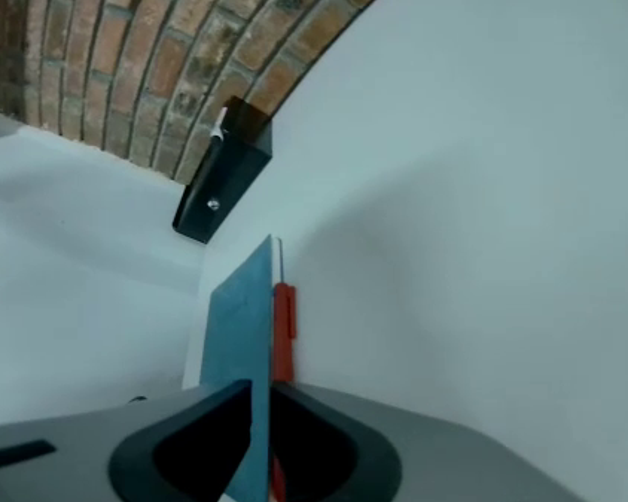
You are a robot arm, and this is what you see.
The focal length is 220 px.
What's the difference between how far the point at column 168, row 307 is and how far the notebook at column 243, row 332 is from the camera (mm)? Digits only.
290
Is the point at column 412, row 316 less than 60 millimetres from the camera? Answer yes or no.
No.
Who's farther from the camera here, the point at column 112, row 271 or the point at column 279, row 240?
point at column 112, row 271
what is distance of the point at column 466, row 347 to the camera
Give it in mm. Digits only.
75
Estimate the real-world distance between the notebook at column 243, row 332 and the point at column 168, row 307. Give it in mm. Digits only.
417
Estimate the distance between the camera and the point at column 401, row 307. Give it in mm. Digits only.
101
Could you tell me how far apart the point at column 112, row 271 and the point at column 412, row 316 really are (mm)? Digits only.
565
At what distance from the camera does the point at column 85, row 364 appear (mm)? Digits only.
272
